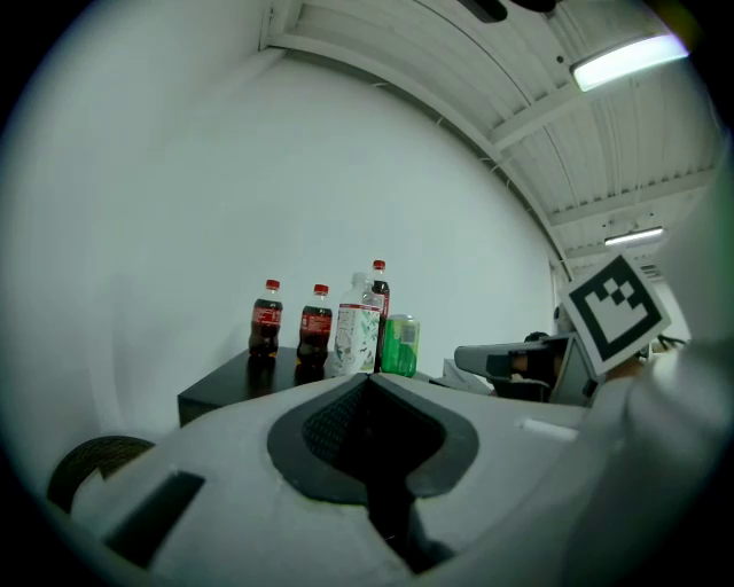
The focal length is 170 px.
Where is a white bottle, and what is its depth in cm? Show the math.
Position in the image: (358, 325)
Opposite edges: (338, 322), (378, 326)
Size in the image = √((378 − 338)² + (326 − 322)²) = 40 px
Physical size ≈ 6.5 cm
Depth = focal length × physical size ÷ size in the image = 170 × 6.5 ÷ 40 = 27.6 cm
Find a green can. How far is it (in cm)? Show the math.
Position in the image: (401, 329)
Opposite edges: (383, 343), (417, 347)
Size in the image = √((417 − 383)² + (347 − 343)²) = 34 px
Physical size ≈ 5.9 cm
Depth = focal length × physical size ÷ size in the image = 170 × 5.9 ÷ 34 = 29.5 cm
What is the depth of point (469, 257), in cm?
95.1
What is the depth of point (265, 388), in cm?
18.5
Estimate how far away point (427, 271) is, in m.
0.781
